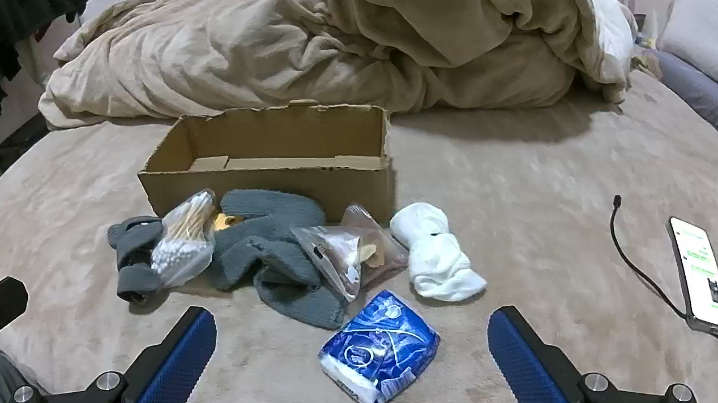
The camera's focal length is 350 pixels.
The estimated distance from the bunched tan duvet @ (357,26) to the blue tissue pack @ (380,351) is 42 cm.
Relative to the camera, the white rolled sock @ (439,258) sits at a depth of 26 cm.
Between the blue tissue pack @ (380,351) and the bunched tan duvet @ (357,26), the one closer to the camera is the blue tissue pack.
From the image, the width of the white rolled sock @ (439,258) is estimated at 5 cm.
